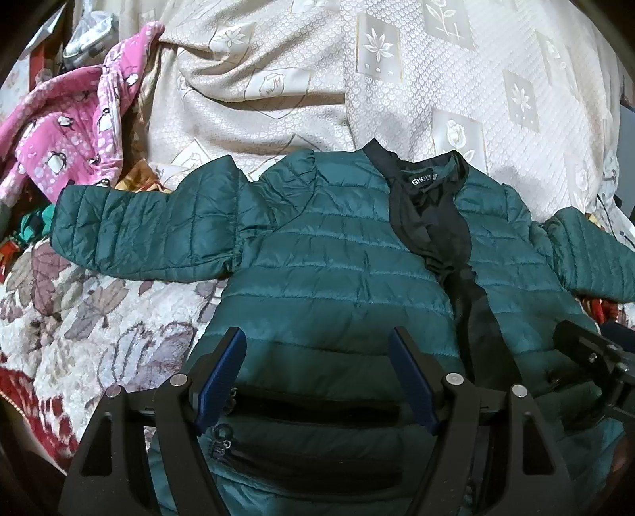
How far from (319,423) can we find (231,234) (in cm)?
21.1

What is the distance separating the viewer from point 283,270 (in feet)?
0.76

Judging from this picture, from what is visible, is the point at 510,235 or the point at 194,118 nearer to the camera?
the point at 510,235

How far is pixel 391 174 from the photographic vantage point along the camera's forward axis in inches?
12.84

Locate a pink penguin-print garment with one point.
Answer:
[67,130]

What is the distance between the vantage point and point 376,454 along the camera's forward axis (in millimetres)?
107

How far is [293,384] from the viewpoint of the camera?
146 mm

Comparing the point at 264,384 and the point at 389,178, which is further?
the point at 389,178

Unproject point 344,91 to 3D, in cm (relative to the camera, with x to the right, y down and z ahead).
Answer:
(4.6, -30.4, 34.3)

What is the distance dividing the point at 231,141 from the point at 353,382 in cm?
40.6

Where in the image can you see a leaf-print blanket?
(79, 318)

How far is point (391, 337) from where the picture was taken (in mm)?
109

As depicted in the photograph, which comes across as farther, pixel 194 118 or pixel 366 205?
pixel 194 118

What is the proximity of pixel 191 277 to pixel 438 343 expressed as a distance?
9.80 inches

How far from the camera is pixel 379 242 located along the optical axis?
0.28m

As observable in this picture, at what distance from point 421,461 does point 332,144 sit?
1.363ft

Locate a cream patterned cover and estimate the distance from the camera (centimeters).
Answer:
(397, 79), 30.0 centimeters

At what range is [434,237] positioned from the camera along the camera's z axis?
0.29m

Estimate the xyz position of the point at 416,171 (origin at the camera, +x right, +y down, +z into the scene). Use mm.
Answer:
(152, -145, 333)

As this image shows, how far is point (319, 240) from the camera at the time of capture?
0.27 m

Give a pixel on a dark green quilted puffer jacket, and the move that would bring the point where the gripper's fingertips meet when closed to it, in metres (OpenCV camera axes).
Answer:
(329, 253), offset (0.012, -0.048, 0.123)
